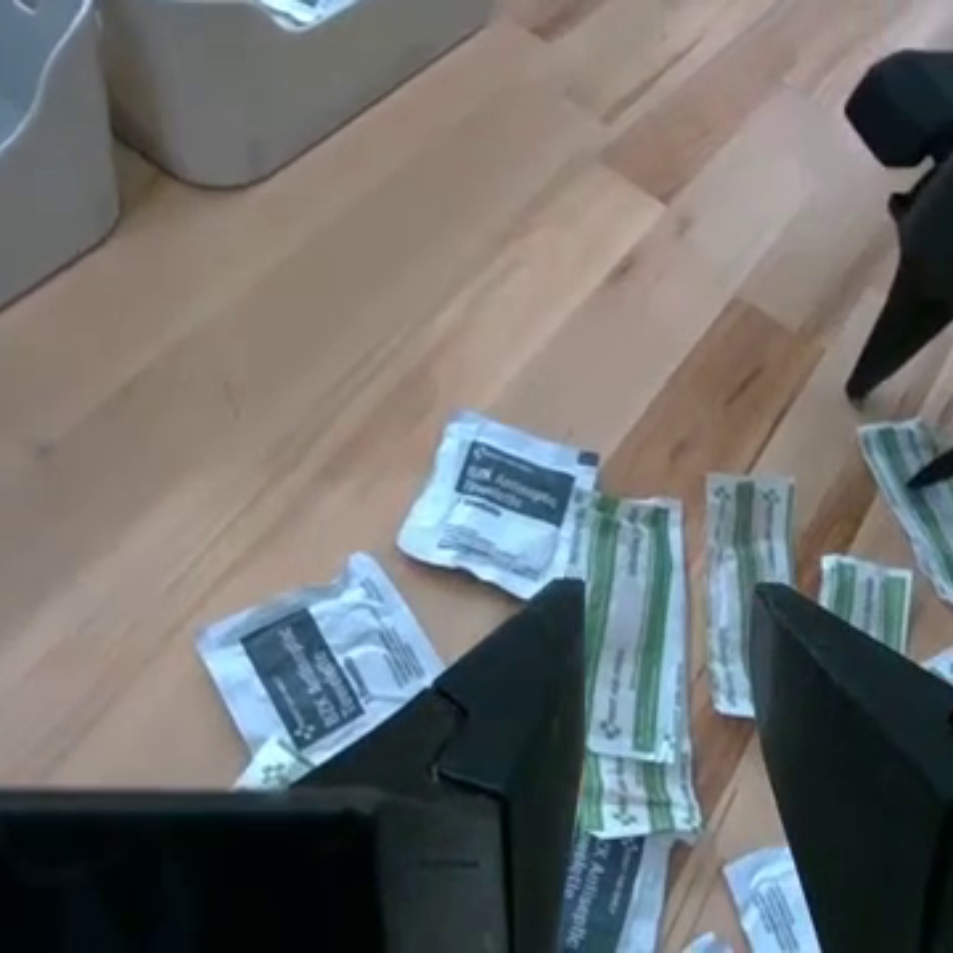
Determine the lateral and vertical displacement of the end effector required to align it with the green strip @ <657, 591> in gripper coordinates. 0.011 m right and 0.070 m down
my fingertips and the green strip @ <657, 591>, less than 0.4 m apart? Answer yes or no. yes
